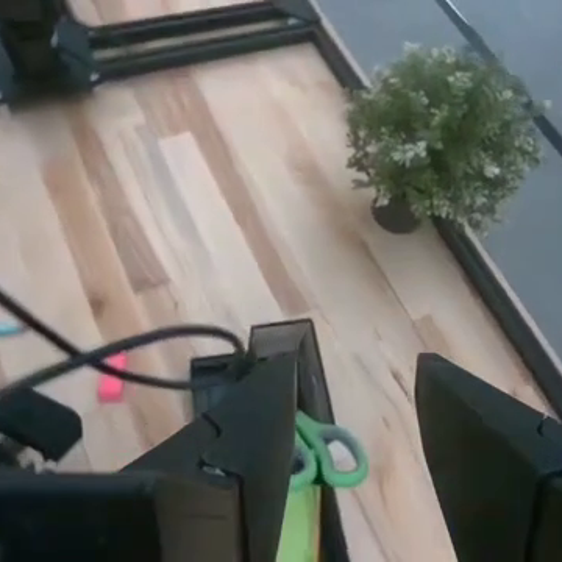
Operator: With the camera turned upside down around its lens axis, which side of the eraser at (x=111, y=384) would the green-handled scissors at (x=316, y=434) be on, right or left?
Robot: left
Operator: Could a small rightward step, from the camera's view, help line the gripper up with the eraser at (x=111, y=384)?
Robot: no
